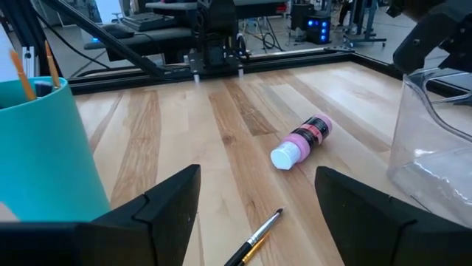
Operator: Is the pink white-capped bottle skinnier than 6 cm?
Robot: Yes
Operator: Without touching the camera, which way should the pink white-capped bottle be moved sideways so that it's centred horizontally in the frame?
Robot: left
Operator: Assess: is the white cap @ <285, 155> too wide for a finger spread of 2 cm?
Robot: Yes
